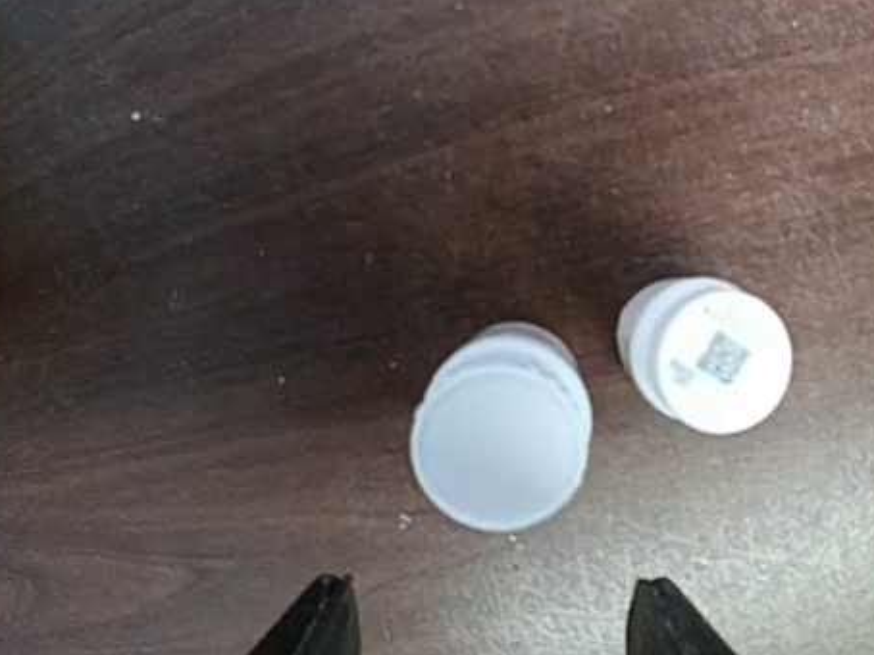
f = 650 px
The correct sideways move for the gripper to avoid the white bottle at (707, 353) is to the left.
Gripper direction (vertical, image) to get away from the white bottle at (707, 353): down.
